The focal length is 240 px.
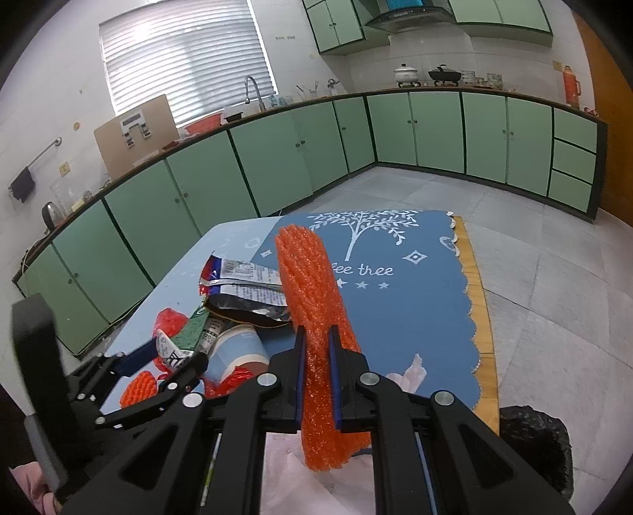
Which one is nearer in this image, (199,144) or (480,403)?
(480,403)

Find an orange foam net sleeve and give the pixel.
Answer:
(317, 337)

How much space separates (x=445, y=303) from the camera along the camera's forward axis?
24.3cm

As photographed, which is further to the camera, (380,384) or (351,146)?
(351,146)

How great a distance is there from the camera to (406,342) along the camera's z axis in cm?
22.2

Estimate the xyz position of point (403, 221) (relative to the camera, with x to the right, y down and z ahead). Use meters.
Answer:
(0.145, -0.081, 0.386)

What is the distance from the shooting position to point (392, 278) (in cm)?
29.3

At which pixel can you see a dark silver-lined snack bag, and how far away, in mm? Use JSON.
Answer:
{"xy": [253, 297], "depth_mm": 241}

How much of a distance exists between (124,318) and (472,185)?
272.1 centimetres

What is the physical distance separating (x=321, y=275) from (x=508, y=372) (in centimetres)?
80.7

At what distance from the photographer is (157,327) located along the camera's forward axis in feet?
0.751

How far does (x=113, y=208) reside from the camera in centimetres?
98.6

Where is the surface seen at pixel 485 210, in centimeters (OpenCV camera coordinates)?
(106.8, -37.4, 124.0)

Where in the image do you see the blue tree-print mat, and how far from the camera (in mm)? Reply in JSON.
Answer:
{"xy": [415, 309], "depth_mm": 249}

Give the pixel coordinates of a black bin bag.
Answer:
(534, 447)

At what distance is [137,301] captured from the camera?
126.0cm

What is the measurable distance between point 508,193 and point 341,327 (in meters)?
1.995

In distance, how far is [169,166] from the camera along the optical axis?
3.723ft

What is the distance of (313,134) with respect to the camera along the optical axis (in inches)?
65.85

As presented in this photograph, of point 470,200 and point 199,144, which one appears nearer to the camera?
point 199,144

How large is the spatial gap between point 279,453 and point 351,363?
0.359 ft
